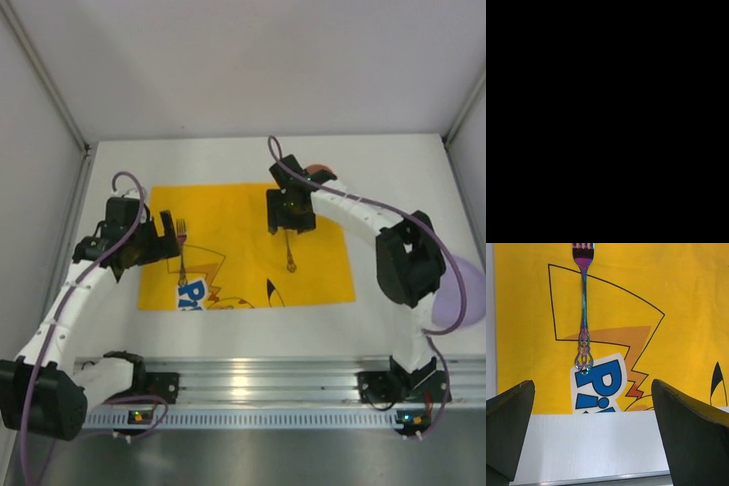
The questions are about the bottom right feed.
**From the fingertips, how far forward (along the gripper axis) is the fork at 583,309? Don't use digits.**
fourteen centimetres

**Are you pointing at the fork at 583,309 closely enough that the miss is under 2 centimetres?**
no

